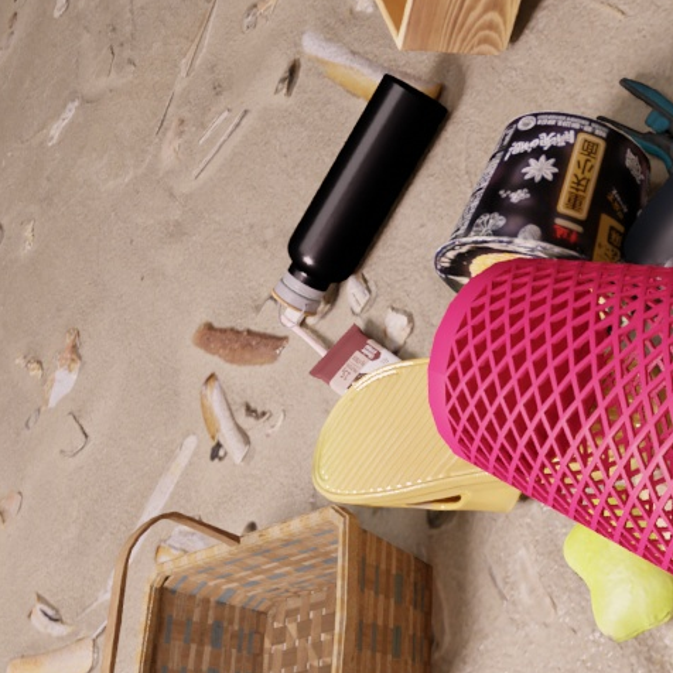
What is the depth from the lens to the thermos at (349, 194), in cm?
109.5
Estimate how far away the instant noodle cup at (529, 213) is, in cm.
85.6
